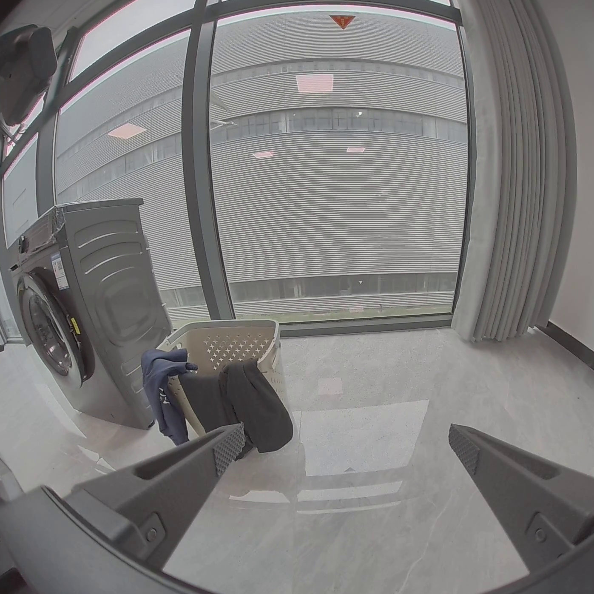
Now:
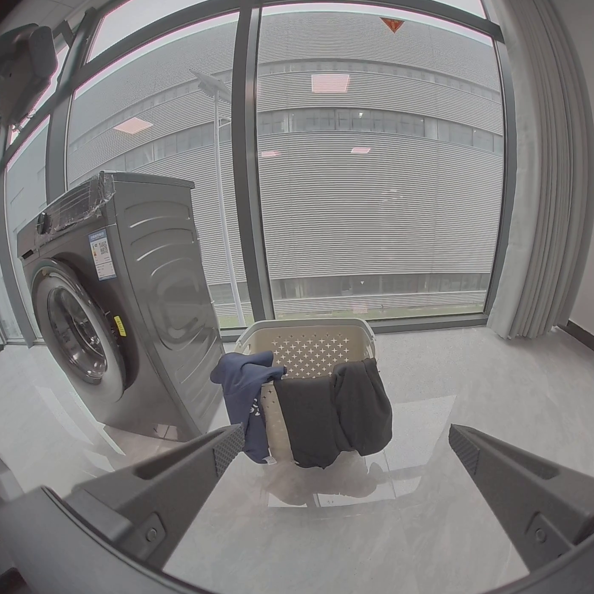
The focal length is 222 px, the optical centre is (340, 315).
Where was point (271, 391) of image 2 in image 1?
[180, 384]
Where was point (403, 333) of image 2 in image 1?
[359, 334]
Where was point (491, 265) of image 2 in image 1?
[459, 262]
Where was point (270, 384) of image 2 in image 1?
[176, 378]
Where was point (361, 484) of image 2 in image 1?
[267, 480]
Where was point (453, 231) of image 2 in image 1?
[411, 228]
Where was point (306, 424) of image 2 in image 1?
[209, 416]
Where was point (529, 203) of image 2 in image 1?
[488, 193]
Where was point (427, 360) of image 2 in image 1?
[374, 362]
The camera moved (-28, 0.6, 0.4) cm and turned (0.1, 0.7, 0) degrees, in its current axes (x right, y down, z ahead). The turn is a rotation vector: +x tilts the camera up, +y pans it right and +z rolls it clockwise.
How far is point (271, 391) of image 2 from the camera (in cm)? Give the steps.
In image 1: (180, 384)
Lens distortion: too large to triangulate
Depth by eye: about 49.8 cm
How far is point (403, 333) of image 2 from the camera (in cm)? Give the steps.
In image 1: (359, 334)
Lens distortion: small
With the camera's turn undone = (359, 334) rotated by (-0.1, -0.7, 0) degrees = (356, 334)
Shift in x = 356 - 403 = -47 px
Pixels from centre = 356 - 340 = 16 px
Depth = (focal length * move right - pixels from centre * move ahead) / shift = (222 * (-28) - 16 * 0.4) / (-47) = (-6216 - 6.4) / (-47) = -6222.4 / (-47) = 132.4 cm
